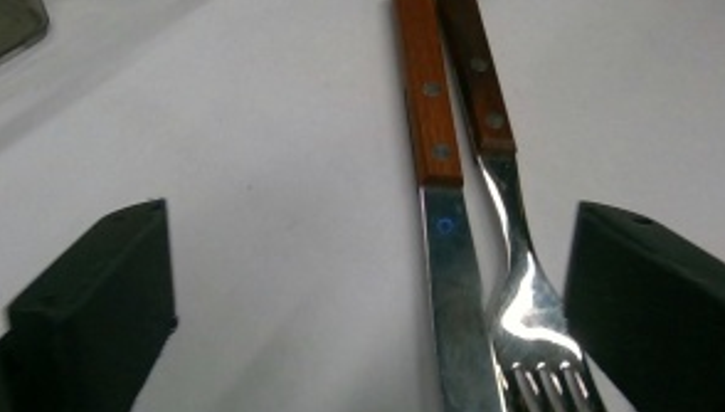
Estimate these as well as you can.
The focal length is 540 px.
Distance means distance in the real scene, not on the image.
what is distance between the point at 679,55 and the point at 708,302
19.6 cm
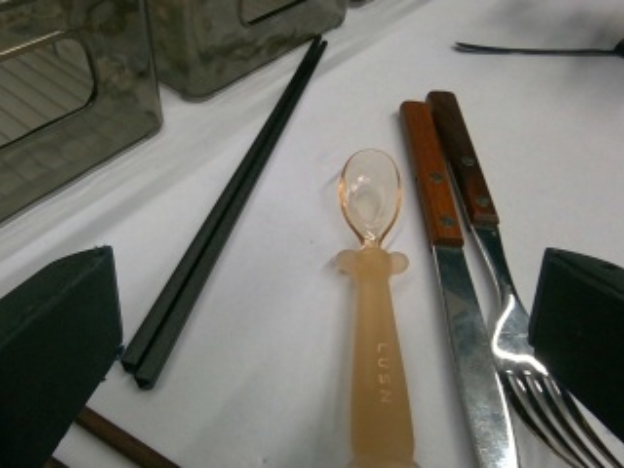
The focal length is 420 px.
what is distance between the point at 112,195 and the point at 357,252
10.8 cm
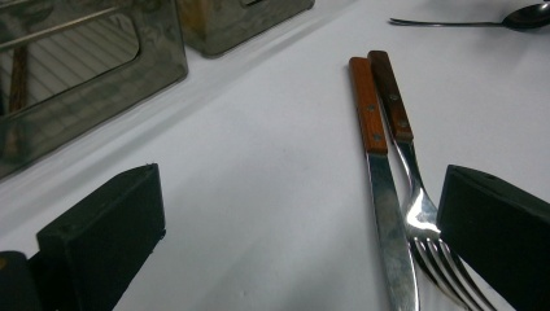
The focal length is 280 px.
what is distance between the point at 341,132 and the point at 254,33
12.7 cm
